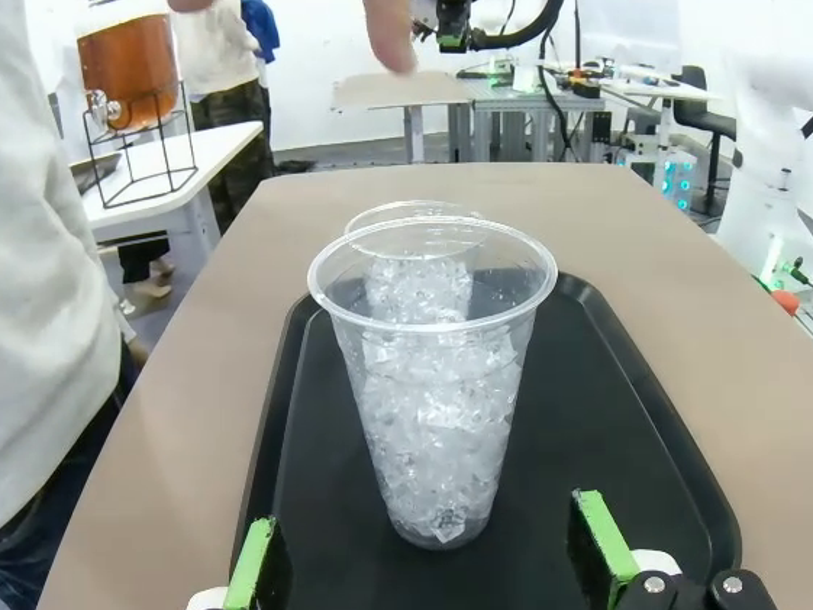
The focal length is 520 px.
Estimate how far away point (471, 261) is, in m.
0.228
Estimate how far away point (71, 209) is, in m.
0.380
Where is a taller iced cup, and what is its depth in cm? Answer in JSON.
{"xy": [435, 397], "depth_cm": 18.8}
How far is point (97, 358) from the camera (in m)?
0.378
